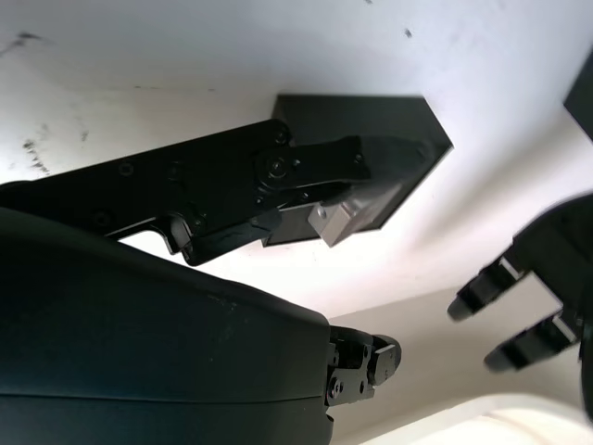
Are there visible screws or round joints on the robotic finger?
Yes, the robotic finger has visible screws and round joints.
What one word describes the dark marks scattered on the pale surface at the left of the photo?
Smudges
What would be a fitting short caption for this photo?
Robot hand reaching over a pale tabletop
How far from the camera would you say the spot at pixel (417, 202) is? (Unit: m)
0.332
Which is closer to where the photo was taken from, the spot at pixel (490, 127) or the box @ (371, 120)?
box @ (371, 120)
